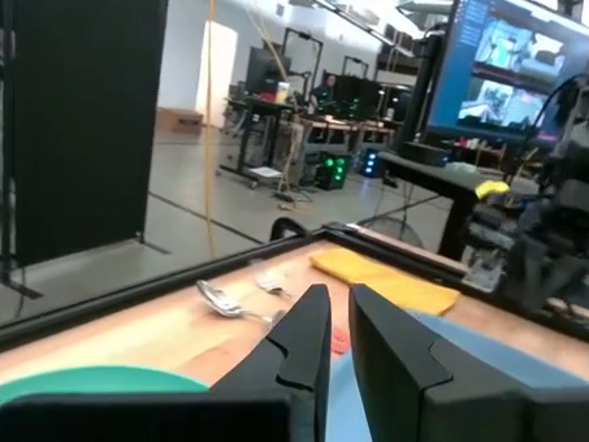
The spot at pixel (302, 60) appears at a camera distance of 535.5 cm.
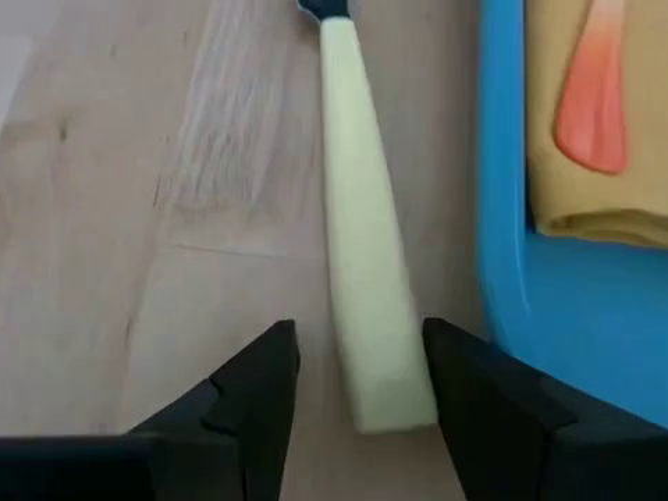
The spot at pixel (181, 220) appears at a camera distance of 11.2 cm.
